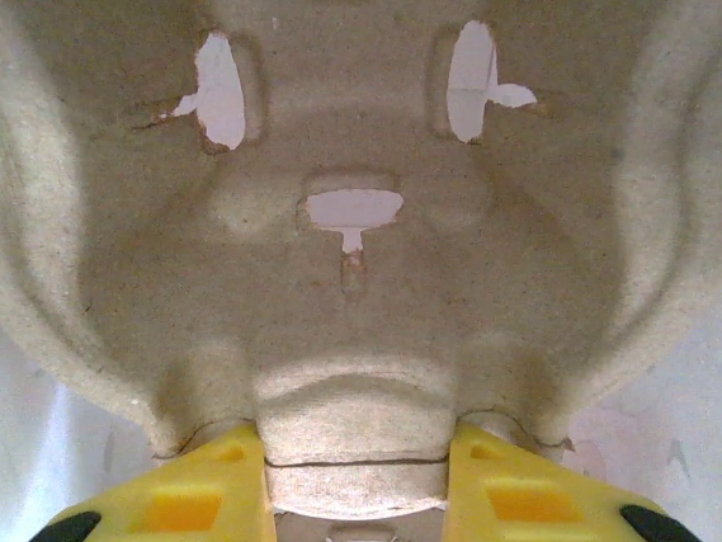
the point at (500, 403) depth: 9 centimetres
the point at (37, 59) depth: 6 centimetres
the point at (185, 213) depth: 9 centimetres
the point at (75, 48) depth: 6 centimetres
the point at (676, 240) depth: 8 centimetres
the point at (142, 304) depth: 9 centimetres
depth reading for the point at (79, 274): 8 centimetres
